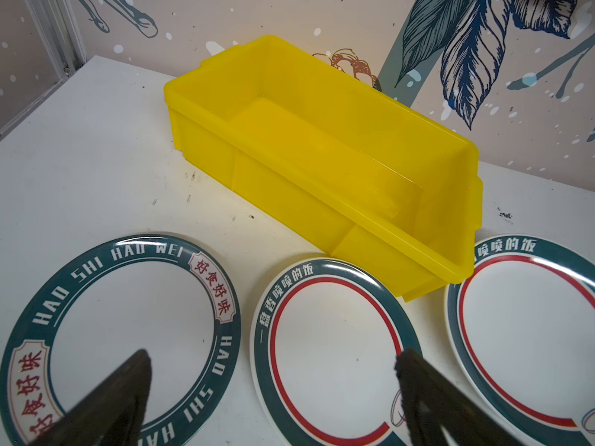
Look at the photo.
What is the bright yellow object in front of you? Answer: It is an empty rectangular plastic bin.
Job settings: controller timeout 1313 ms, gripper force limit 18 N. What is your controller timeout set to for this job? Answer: 1313 ms
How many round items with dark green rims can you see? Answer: There are three of them.
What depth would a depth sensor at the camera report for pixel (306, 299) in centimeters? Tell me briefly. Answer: It's about 28.3 cm away.
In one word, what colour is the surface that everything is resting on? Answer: White
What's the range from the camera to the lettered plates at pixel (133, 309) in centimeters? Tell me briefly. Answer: 22.3 cm, roughly.
